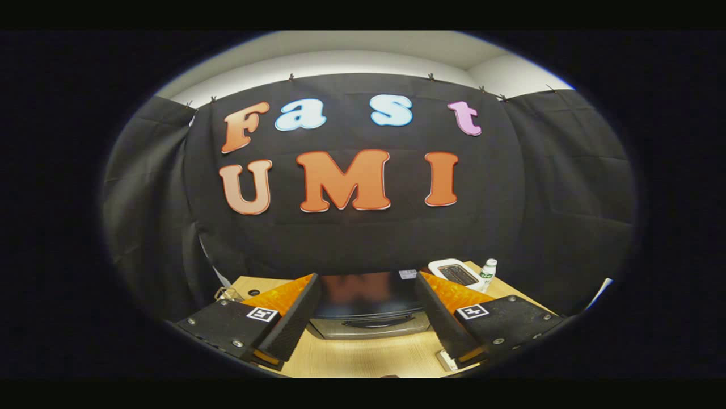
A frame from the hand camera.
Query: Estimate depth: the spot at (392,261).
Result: 33.8 inches
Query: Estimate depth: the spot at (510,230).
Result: 35.0 inches
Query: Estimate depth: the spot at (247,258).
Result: 32.2 inches
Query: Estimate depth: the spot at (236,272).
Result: 32.4 inches
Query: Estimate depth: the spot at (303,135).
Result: 28.5 inches
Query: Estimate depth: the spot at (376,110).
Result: 28.6 inches
